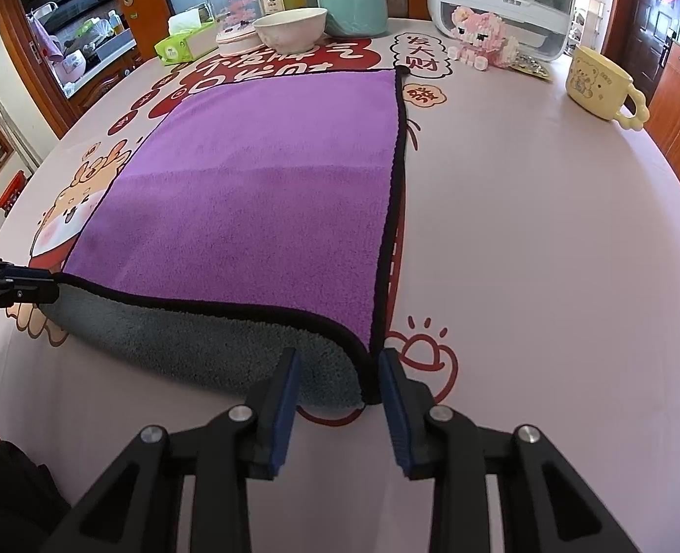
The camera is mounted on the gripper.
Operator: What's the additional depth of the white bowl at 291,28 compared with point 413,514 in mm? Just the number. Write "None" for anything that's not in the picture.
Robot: 199
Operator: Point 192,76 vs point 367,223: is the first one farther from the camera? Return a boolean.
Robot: True
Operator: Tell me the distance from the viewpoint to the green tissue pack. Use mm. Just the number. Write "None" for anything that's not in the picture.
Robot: 393
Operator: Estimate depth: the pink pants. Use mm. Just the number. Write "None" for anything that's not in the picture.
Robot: None
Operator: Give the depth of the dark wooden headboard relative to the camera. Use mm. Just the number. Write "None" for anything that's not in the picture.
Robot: None
